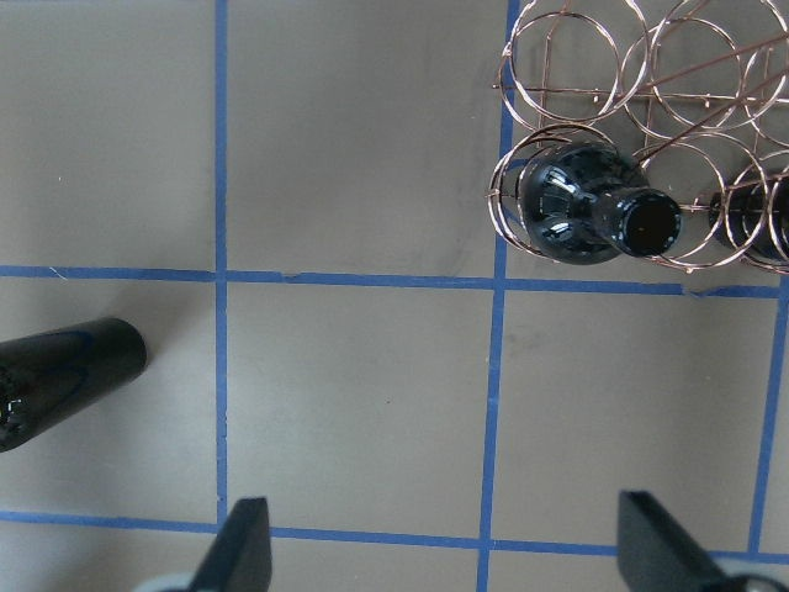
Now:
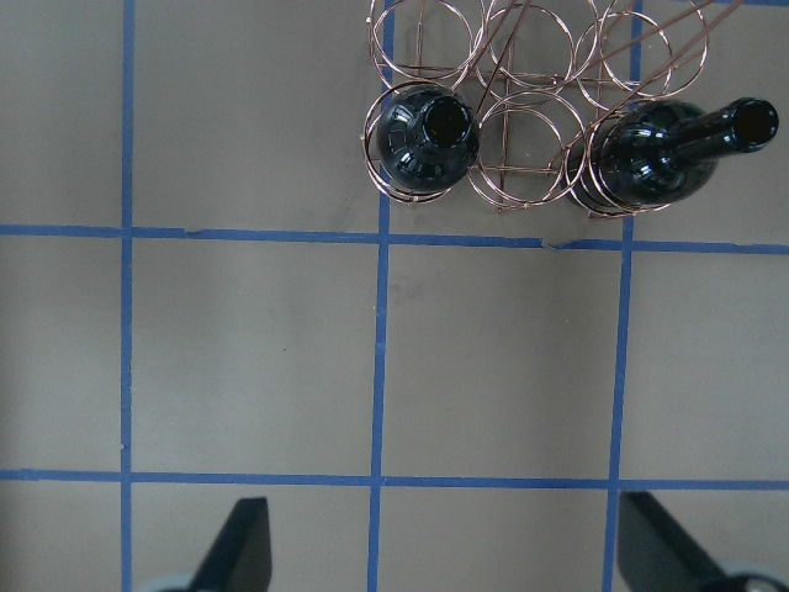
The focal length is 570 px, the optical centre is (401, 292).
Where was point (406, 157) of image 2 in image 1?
[559, 227]
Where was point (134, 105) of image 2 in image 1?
[227, 137]
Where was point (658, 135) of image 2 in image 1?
out of view
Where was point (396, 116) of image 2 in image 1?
[550, 179]
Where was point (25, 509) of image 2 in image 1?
[122, 557]
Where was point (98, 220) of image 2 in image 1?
[190, 262]
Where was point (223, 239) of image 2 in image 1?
[323, 284]
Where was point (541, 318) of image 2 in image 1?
[678, 375]
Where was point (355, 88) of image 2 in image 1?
[471, 114]
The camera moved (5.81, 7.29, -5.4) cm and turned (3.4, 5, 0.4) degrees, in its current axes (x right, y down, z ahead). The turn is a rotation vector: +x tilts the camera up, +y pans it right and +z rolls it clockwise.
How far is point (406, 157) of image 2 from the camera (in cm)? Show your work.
Same point in image 1: (559, 227)
Lens distortion: small
Corrected for the turn = (559, 227) rotated by (-3.4, -5, -0.4) degrees = (506, 261)
Disparity in y = 261 - 157 = 104 px
Pixels from centre = 261 - 292 = -31 px
Depth = (focal length * move down - pixels from centre * move ahead) / disparity = (570 * 7.29 - (-31) * (-5.4)) / 104 = (4155.3 - 167.4) / 104 = 3987.9 / 104 = 38.3 cm
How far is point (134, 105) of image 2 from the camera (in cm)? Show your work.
Same point in image 1: (227, 137)
Lens distortion: small
Corrected for the turn = (227, 137) rotated by (-3.4, -5, -0.4) degrees = (173, 170)
Disparity in y = 170 - 105 = 65 px
Pixels from centre = 170 - 292 = -122 px
Depth = (focal length * move down - pixels from centre * move ahead) / disparity = (570 * 7.29 - (-122) * (-5.4)) / 65 = (4155.3 - 658.8) / 65 = 3496.5 / 65 = 53.8 cm
